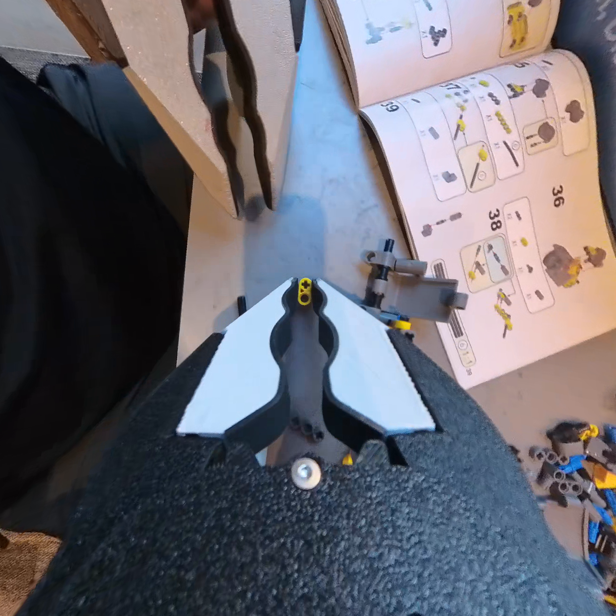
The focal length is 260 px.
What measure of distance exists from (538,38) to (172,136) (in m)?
0.22

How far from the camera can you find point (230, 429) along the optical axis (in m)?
0.06

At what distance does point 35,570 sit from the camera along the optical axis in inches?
30.41

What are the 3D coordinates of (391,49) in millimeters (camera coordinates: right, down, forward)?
(47, -145, 145)

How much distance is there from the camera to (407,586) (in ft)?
0.13

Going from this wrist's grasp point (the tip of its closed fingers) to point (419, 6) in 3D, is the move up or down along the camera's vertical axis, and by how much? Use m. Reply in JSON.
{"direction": "up", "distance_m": 0.152}

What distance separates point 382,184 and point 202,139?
10.3 cm

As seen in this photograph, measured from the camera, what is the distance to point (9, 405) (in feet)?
0.47

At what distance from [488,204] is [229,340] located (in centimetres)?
16.6

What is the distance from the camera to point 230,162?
0.15 meters

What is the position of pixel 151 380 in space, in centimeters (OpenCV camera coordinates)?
(-15.4, 7.1, 25.5)

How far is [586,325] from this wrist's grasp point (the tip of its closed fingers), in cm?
18.2

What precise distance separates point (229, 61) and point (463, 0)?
13.5 centimetres

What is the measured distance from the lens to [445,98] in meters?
0.15

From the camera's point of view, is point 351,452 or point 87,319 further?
point 87,319

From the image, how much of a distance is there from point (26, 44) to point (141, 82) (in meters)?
1.30

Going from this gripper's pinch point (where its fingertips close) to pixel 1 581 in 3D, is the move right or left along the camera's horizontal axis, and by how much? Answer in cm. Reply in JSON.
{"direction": "left", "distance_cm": 90.2}

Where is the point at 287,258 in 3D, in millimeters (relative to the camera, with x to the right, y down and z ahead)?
(-12, -30, 155)

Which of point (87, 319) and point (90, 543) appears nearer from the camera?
point (90, 543)

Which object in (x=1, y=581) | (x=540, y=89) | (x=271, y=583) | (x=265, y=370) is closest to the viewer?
(x=271, y=583)

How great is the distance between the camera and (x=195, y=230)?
5.96 inches

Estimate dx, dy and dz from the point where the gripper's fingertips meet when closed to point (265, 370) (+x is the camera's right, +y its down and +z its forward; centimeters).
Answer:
(-1.3, 3.3, -7.3)

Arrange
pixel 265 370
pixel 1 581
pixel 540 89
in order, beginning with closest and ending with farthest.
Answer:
pixel 265 370 < pixel 540 89 < pixel 1 581

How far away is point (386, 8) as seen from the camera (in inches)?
5.59

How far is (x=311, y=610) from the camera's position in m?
0.04

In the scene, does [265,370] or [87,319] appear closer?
[265,370]

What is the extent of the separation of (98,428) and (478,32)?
1.324 ft
